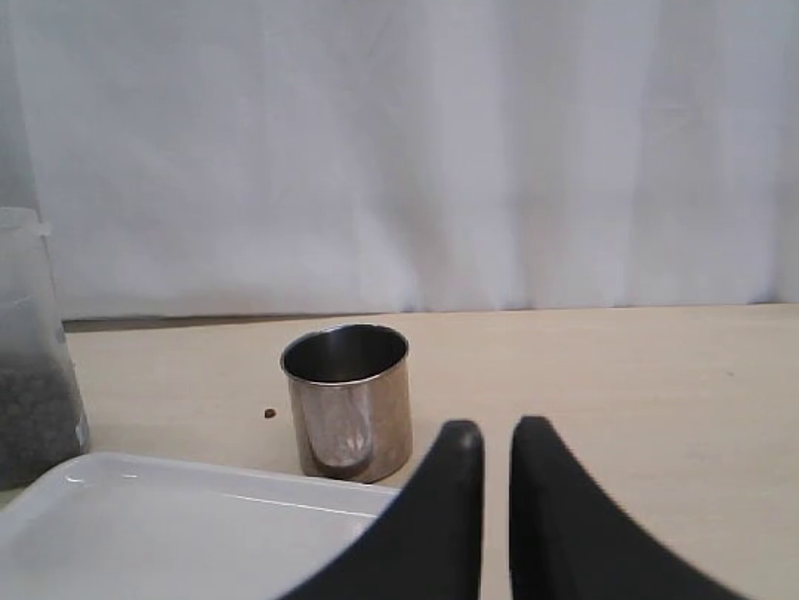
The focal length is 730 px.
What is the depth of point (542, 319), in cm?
71.2
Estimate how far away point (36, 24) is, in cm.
61.7
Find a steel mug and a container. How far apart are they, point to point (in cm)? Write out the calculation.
Steel mug: pixel (346, 371), depth ~ 52.2 cm
Container: pixel (45, 430), depth ~ 48.3 cm
Gap across the image ~ 19.3 cm
Depth gap = 52.2 - 48.3 = 3.9 cm
Straight-line distance = sqrt(gap across the image**2 + depth gap**2) = sqrt(19.3**2 + 3.9**2) = 19.7 cm
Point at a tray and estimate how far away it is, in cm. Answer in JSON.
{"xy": [133, 556], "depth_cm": 42.0}
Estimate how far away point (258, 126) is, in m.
0.66
